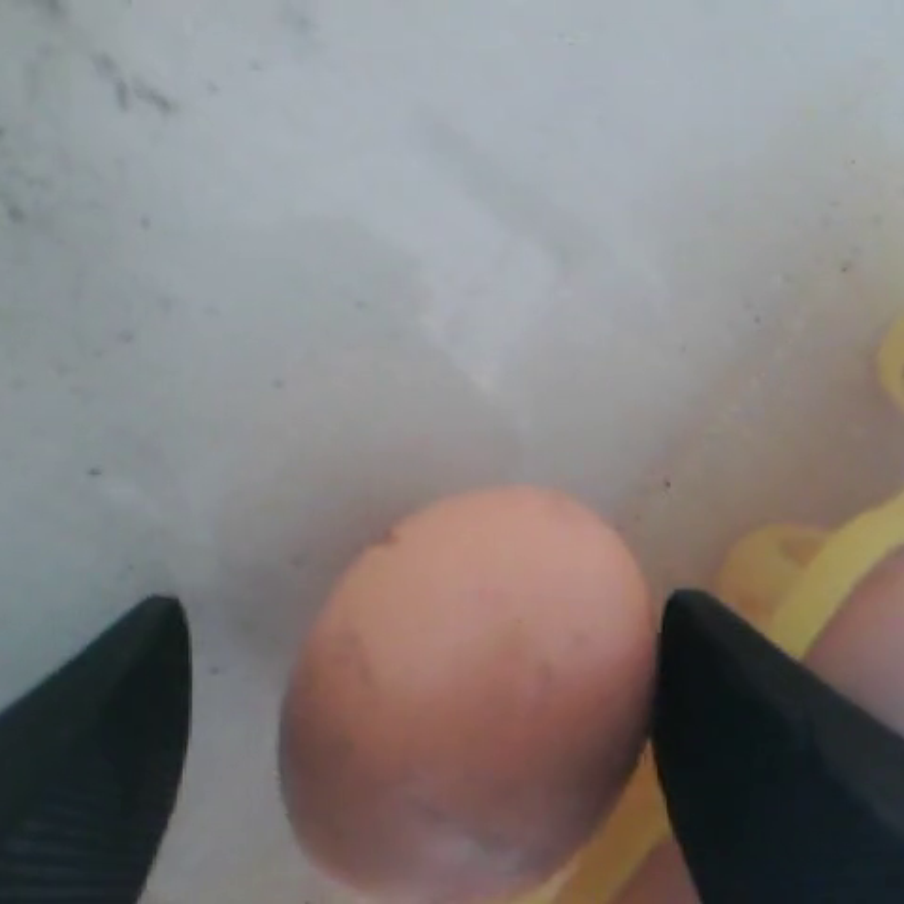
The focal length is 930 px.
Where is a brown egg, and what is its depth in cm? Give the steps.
Pixel: (464, 729)
Edges: (293, 674), (647, 715)
Apparent size = √((647 - 293)² + (715 - 674)²) = 356 px
True size ≈ 4.1 cm
Depth = focal length · true size / apparent size = 930 · 4.1 / 356 = 10.7 cm
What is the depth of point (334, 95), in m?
0.105
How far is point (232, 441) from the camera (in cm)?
11.4
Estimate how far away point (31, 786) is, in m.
0.077
